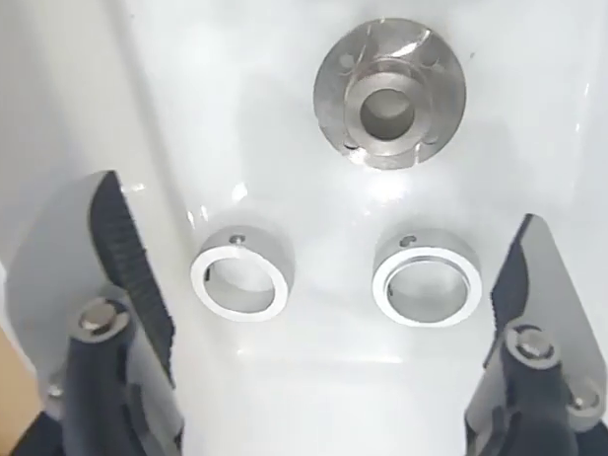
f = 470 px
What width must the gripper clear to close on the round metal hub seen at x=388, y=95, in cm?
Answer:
5.5
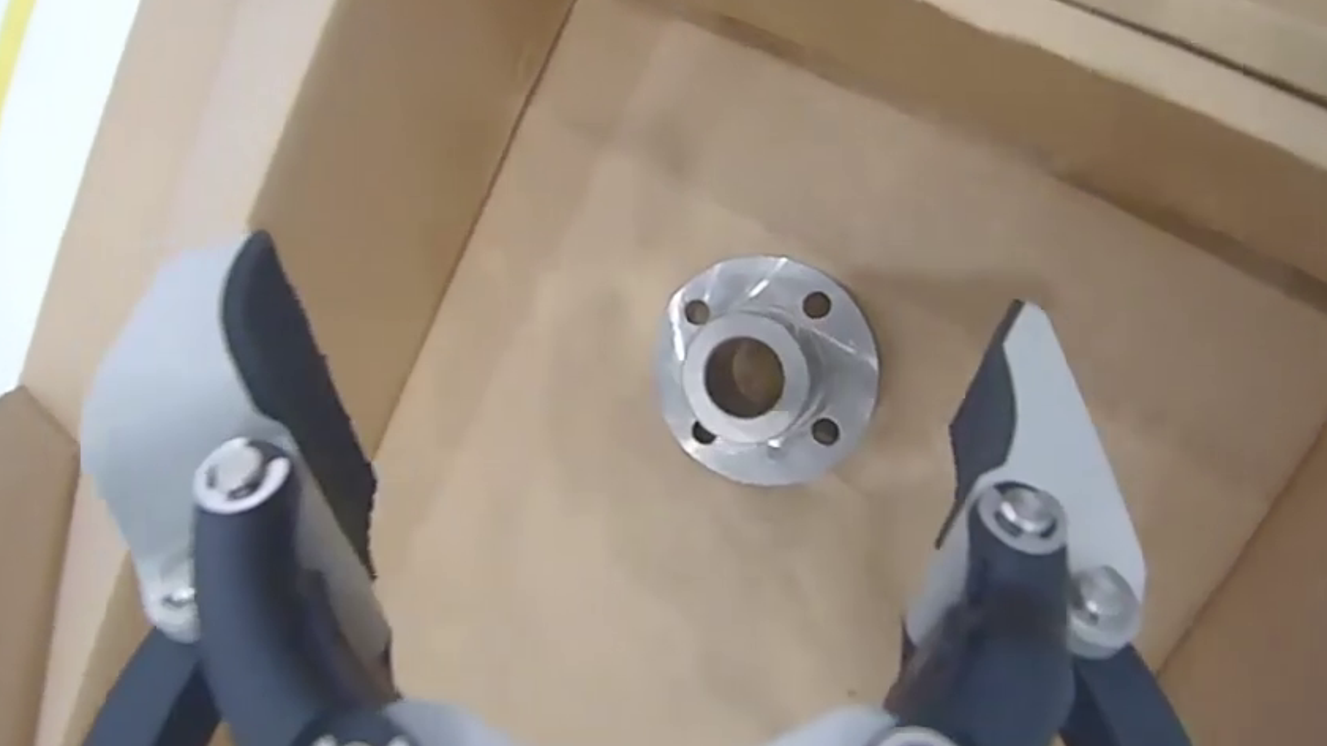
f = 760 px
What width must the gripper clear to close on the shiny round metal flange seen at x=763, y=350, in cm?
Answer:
5.5
